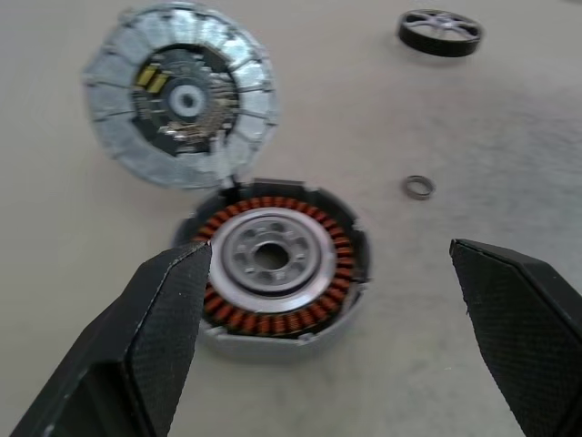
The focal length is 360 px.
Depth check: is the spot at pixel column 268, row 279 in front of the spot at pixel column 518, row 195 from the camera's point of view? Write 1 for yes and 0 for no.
1

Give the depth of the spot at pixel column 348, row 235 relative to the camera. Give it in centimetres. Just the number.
16.3

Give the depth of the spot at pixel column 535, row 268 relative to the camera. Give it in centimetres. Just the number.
7.4

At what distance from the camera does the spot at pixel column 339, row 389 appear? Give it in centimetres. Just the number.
14.2

